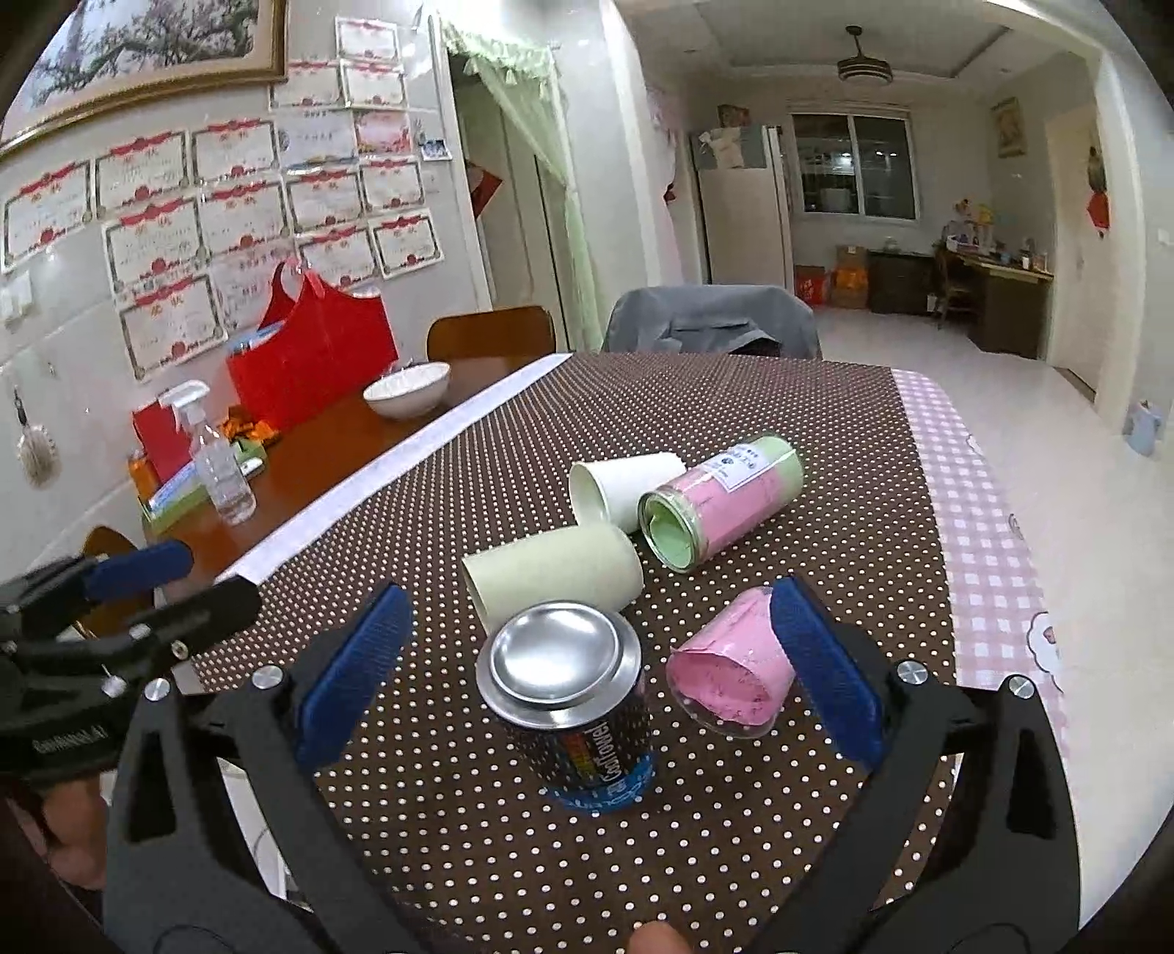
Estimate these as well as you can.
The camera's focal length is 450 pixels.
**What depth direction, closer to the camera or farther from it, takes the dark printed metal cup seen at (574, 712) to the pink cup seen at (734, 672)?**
farther

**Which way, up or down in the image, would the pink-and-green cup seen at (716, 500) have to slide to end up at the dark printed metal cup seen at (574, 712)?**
down

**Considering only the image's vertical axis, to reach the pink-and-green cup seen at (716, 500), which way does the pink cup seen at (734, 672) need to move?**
up

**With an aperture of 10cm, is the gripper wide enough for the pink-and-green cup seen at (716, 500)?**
yes

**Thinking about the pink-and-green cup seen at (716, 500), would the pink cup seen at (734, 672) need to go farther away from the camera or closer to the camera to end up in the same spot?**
farther

